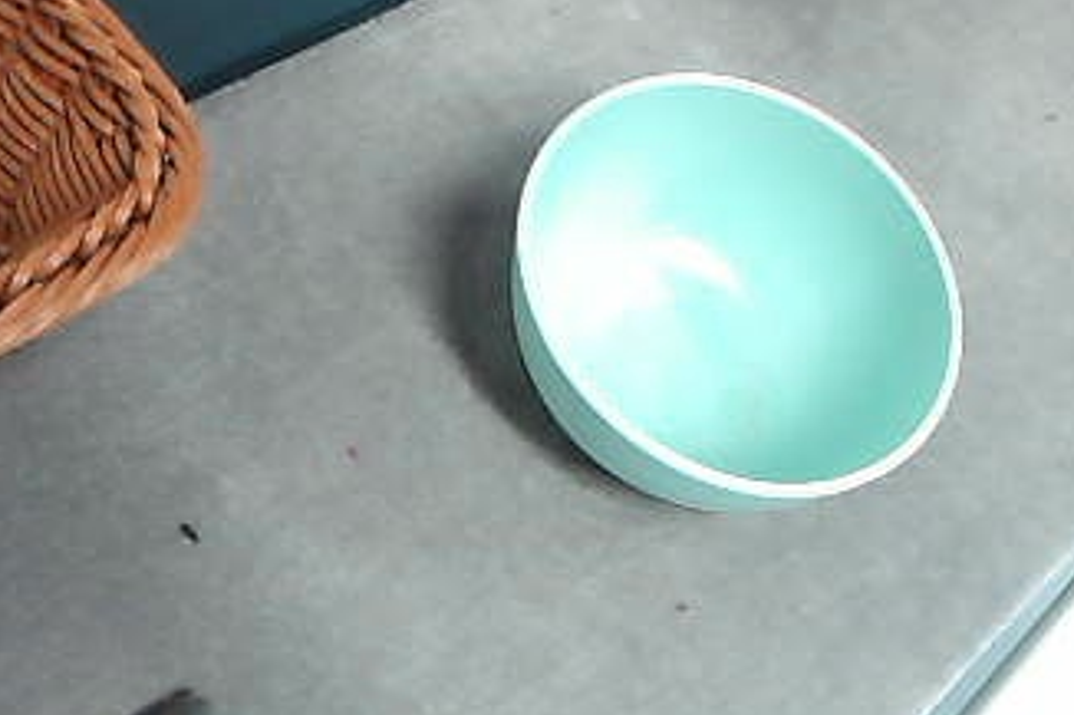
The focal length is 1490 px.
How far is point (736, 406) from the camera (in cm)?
41.6
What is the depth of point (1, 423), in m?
0.34
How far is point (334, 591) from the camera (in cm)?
35.5
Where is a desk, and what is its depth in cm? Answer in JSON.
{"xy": [1072, 4], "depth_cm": 55.4}
